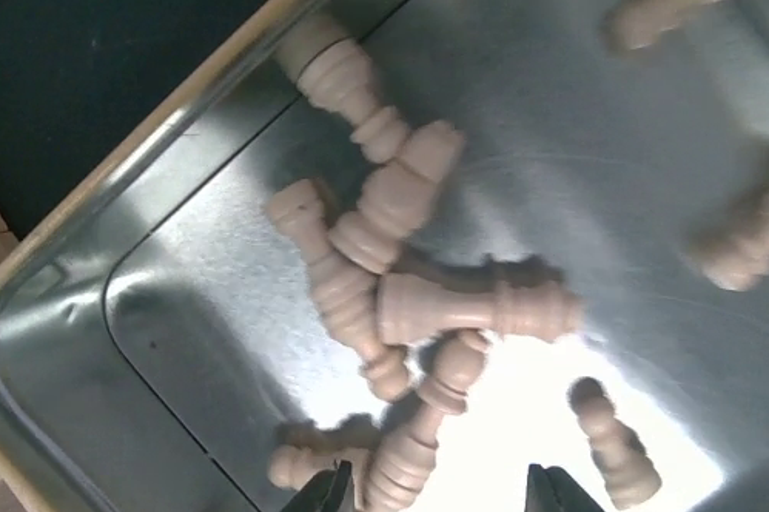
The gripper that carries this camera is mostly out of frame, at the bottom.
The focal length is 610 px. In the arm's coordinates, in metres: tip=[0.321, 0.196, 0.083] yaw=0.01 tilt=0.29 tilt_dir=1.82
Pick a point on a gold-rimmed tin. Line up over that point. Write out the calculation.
Gold-rimmed tin: at (28, 321)
Where the gripper would land: (455, 386)
Gap right in the image ≈ -0.093 m
Gap up in the image ≈ 0.021 m
Image right, in the arm's axes = (cos(yaw), sin(yaw)) = (cos(0.01), sin(0.01)) = (1.000, 0.010)
Image up, in the arm's axes = (-sin(yaw), cos(yaw)) = (-0.010, 1.000)
Move = gap right × image right + gap up × image up = -0.093 × (1.000, 0.010) + 0.021 × (-0.010, 1.000) = (-0.093, 0.020) m
Goal = tip + move = (0.321, 0.196) + (-0.093, 0.020) = (0.228, 0.216) m
Length of the move = √((-0.093)² + 0.020²) = 0.095 m
Lined up already (within 0.02 m)? 0.095 ≥ 0.02, so no
